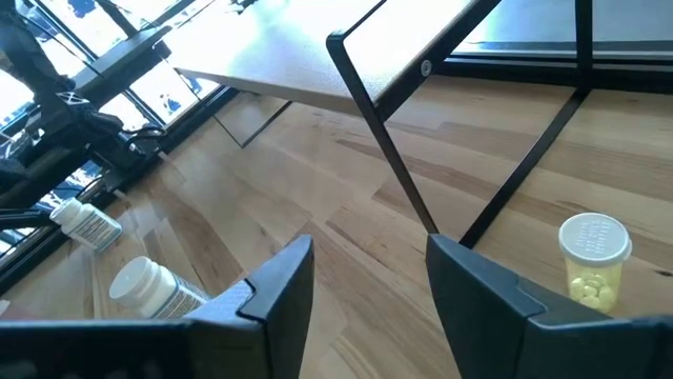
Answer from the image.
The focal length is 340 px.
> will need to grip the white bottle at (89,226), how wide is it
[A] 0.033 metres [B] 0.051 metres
B
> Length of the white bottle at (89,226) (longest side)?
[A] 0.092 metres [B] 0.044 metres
A
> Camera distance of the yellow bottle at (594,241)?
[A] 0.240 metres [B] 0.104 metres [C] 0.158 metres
C
